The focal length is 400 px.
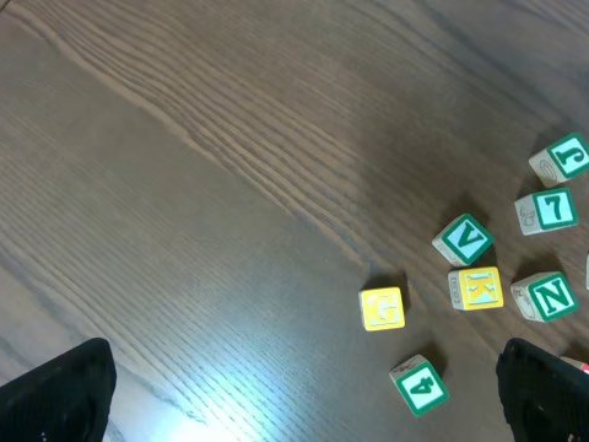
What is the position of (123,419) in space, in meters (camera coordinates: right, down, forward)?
(-0.145, 0.168, 0.337)

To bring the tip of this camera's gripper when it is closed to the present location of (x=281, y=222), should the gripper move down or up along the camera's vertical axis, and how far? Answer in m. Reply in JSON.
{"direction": "up", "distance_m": 0.032}

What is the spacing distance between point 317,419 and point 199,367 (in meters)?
0.107

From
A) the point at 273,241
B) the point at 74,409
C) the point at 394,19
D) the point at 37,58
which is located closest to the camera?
the point at 74,409

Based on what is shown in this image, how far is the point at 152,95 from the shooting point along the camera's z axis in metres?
0.384

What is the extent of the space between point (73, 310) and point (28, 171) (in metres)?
0.141

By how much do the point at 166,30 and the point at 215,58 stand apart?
0.061 metres

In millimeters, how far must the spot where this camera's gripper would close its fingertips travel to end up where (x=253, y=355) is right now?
256

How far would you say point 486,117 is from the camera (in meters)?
0.351

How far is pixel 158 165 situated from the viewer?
0.372 metres

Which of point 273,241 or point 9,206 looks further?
point 9,206

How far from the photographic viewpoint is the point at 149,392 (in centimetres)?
33.9

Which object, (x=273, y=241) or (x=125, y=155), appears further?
(x=125, y=155)

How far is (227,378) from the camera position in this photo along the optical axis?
0.335 metres

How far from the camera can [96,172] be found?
37.6 cm

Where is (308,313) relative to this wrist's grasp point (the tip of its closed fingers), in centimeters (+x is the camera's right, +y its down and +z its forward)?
(1.1, 4.4, 24.2)

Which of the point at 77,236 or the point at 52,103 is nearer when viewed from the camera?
the point at 77,236

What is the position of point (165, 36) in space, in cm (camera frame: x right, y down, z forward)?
(-12.8, -18.2, 39.4)

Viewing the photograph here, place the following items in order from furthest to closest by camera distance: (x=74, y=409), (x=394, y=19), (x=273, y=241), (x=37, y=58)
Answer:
(x=37, y=58)
(x=394, y=19)
(x=273, y=241)
(x=74, y=409)

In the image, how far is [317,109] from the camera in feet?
1.203

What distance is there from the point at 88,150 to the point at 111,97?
0.056m

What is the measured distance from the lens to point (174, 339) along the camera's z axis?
1.128 ft

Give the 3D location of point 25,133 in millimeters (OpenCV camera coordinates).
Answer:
(-262, -85, 390)

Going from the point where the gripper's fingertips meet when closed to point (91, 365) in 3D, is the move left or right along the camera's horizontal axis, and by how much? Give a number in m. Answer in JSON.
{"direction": "left", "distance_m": 0.045}

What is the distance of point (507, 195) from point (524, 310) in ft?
0.316

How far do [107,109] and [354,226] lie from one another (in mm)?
261

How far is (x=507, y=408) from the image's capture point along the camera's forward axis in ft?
0.299
